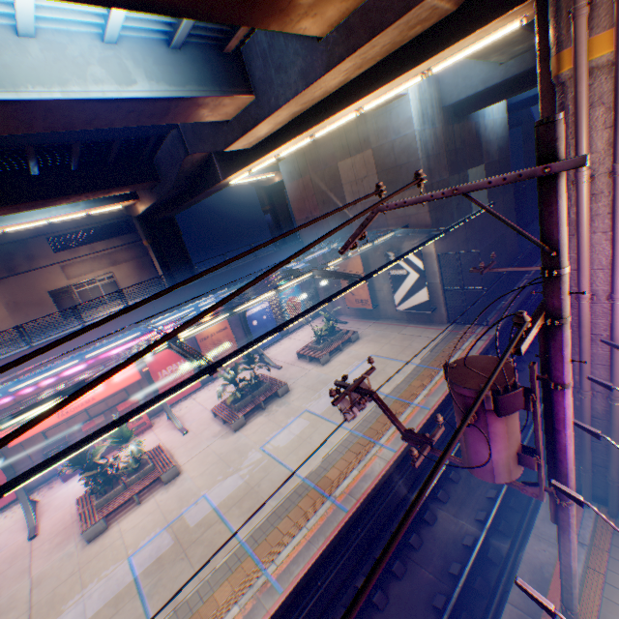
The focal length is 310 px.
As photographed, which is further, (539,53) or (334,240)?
(334,240)

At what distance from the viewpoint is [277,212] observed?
36.8 m

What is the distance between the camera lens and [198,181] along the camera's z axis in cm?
1891

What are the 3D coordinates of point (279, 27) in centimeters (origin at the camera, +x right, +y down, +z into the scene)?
(-72, -662, 727)

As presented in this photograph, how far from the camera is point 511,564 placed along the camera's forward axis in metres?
8.78

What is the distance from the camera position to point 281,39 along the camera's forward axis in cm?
909

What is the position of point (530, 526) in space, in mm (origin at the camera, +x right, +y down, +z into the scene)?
(6811, 6692, 9539)

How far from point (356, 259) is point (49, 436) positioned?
21572mm

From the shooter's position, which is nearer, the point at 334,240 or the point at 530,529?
the point at 530,529

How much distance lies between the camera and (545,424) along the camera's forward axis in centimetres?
398

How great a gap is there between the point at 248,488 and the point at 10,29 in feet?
50.2

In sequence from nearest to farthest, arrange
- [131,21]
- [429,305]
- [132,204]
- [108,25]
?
[108,25] → [131,21] → [429,305] → [132,204]

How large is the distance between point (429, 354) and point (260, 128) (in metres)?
14.5

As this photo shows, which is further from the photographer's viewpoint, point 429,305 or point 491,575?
point 429,305

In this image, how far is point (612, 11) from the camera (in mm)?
5102

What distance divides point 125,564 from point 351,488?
8542 mm

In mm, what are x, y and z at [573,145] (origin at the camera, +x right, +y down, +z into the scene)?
(5252, -3267, 6168)

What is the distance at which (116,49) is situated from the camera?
8125 millimetres

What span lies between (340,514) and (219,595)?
4302 millimetres

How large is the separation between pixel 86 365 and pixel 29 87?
14.6m

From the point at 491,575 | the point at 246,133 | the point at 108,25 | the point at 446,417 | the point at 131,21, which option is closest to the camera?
the point at 108,25

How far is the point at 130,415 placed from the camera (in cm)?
729

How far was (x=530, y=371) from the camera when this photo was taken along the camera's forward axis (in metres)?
3.69
